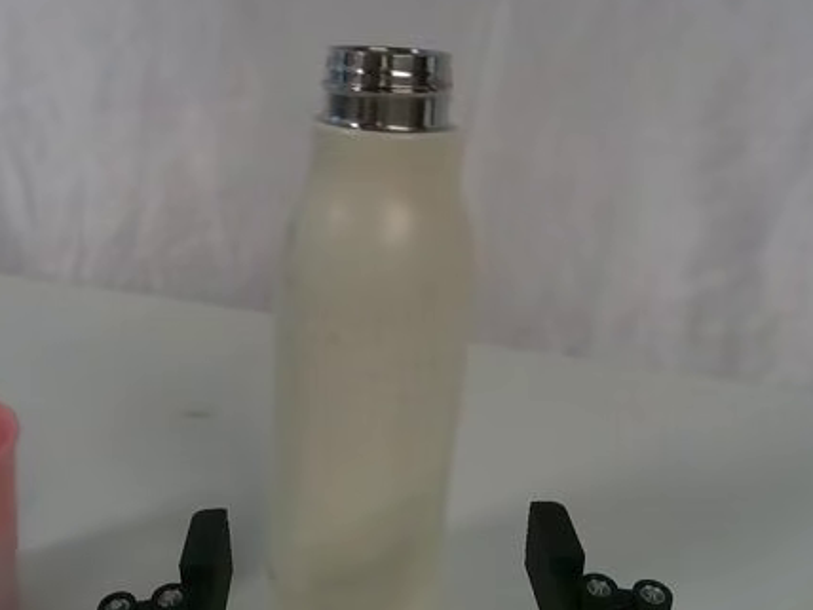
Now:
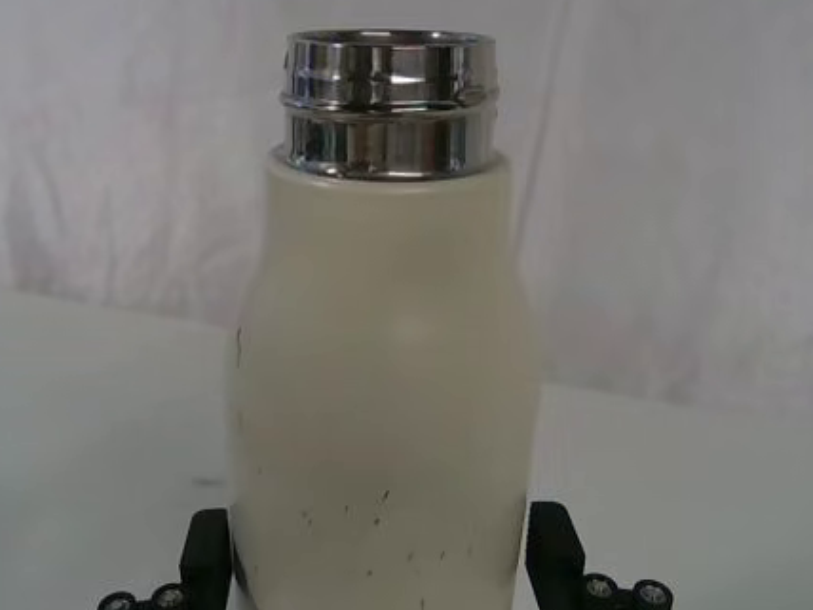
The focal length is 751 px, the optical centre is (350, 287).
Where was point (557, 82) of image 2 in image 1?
[477, 97]
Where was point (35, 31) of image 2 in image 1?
[17, 39]
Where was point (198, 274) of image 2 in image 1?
[163, 260]
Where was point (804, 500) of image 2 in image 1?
[666, 420]
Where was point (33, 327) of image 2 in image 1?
[17, 303]
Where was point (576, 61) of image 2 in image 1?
[492, 80]
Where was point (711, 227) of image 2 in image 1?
[598, 216]
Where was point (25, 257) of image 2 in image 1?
out of view
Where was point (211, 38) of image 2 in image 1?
[183, 51]
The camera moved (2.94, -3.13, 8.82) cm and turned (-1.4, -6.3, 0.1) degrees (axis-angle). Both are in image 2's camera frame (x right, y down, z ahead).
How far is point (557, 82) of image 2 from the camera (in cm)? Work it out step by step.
Match in image 1: (477, 97)
Lens distortion: small
Without the rotation = (477, 97) rotated by (1.4, 6.3, -0.1) degrees = (565, 72)
Parallax in y = 72 - 82 = -10 px
Pixels from centre = 72 - 287 = -215 px
Depth = (focal length * move down - pixels from centre * move ahead) / parallax = (751 * (-3.13) - (-215) * 8.82) / (-10) = (-2350.63 - (-1896.3)) / (-10) = -454.33 / (-10) = 45.4 cm
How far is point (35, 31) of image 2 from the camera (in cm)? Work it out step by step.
Match in image 1: (17, 39)
Lens distortion: small
Without the rotation = (17, 39) rotated by (1.4, 6.3, -0.1) degrees = (109, 30)
Parallax in x = 109 - 35 = 74 px
Pixels from centre = 109 - 350 = -241 px
Depth = (focal length * move right - pixels from centre * move ahead) / parallax = (751 * 2.94 - (-241) * 8.82) / 74 = (2207.94 - (-2125.62)) / 74 = 4333.56 / 74 = 58.6 cm
